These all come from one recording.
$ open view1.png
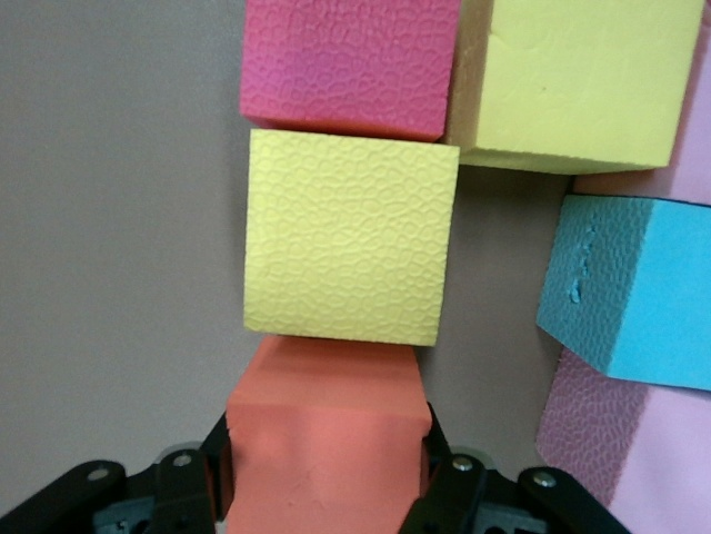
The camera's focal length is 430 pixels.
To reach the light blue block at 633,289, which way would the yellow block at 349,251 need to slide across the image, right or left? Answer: right
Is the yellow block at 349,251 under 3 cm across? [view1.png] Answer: no
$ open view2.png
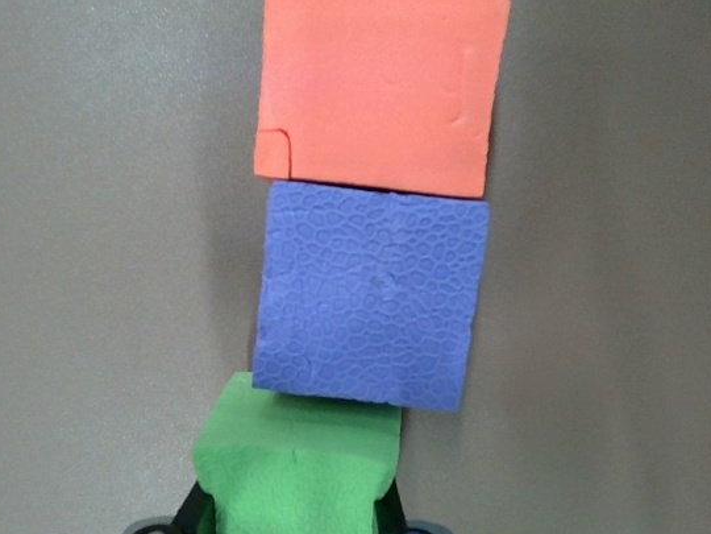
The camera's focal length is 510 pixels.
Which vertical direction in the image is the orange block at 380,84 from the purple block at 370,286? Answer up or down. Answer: up
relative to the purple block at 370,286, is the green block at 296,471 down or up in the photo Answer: down
